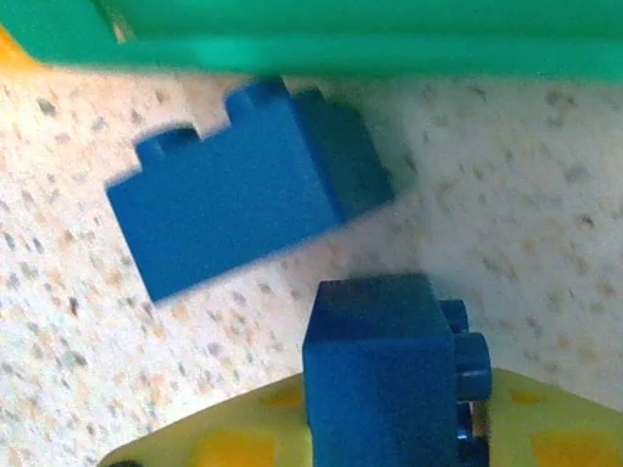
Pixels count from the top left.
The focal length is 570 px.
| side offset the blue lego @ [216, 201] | Left by 1 in |
